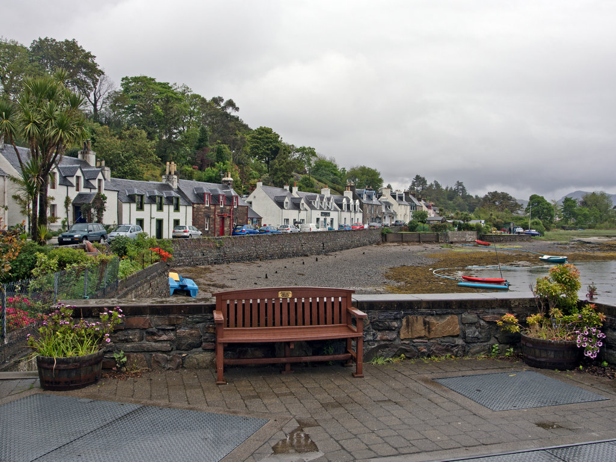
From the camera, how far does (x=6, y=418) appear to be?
3.89 m

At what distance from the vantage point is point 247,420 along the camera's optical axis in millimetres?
3961

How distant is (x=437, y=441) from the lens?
3.59 meters

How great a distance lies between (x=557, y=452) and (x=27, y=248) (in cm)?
1202

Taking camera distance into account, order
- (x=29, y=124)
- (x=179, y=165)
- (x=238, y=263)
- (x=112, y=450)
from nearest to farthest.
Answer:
1. (x=112, y=450)
2. (x=29, y=124)
3. (x=238, y=263)
4. (x=179, y=165)

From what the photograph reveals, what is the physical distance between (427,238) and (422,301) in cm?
6763

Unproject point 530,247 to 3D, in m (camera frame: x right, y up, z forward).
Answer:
(31.40, -2.33, 61.00)

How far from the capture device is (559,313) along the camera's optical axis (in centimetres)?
559

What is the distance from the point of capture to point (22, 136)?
1443cm

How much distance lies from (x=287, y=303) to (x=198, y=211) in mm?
47249

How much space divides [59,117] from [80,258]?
6184 mm

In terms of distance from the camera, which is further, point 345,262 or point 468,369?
point 345,262

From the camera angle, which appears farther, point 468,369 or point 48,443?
point 468,369

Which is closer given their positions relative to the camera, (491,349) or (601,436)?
(601,436)

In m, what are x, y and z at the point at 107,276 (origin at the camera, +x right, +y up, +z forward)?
(-4.80, -1.09, 10.39)

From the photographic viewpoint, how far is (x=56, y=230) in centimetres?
3500

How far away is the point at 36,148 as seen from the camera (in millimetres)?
15055

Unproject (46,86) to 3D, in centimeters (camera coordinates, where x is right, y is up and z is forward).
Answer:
(-908, 499, 1500)

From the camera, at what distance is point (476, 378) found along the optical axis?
5223 millimetres

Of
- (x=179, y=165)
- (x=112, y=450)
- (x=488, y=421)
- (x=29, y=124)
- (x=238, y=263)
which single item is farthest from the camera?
(x=179, y=165)

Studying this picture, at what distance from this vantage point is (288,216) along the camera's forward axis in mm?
65875

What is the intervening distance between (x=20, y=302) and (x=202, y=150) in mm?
74351

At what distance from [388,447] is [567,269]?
3888 mm
